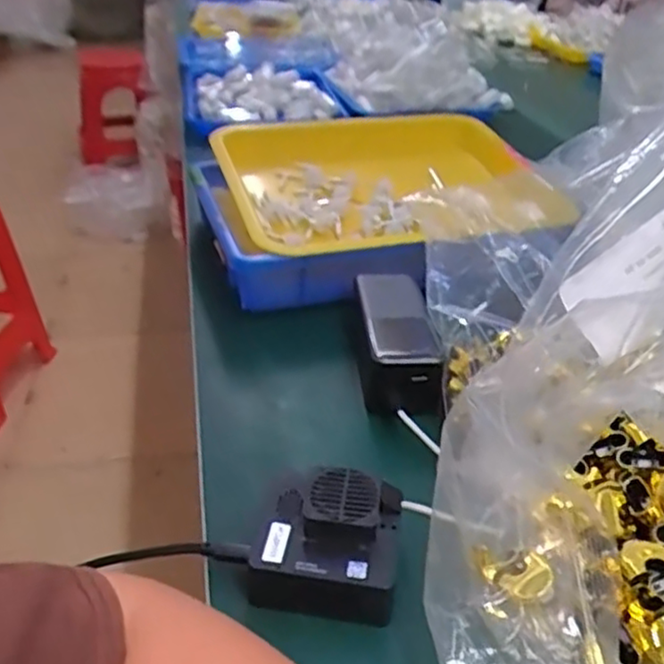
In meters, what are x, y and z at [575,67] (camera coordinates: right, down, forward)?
(0.520, -0.566, 1.453)

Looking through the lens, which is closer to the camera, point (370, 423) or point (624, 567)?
point (624, 567)

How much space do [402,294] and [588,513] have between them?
0.235m

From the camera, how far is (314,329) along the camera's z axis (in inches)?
23.40

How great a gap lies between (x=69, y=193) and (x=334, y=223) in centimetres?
202.0

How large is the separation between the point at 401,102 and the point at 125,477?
3.066 feet

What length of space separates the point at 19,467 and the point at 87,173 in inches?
52.07

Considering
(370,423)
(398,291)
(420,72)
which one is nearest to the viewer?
(370,423)

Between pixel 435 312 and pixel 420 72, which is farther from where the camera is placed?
pixel 420 72

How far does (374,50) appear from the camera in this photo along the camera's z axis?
114.6 cm

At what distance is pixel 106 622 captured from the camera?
10.47 inches

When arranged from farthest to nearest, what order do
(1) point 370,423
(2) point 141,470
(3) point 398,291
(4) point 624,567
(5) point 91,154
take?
(5) point 91,154 > (2) point 141,470 > (3) point 398,291 > (1) point 370,423 > (4) point 624,567

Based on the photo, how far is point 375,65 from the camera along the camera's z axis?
3.718 feet

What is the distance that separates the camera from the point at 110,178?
2236 millimetres

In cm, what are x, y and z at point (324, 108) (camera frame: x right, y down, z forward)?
(-1.1, -33.4, 101.3)

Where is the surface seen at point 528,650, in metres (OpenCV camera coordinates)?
(0.086, 0.140, 0.298)

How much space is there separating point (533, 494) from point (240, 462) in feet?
0.623

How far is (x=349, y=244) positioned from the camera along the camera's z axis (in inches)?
23.79

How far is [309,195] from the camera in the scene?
69.0cm

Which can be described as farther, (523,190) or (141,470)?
(141,470)

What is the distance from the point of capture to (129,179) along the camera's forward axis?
2.169 m

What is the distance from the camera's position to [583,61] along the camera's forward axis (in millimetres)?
1475

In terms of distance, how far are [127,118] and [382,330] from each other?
2487mm
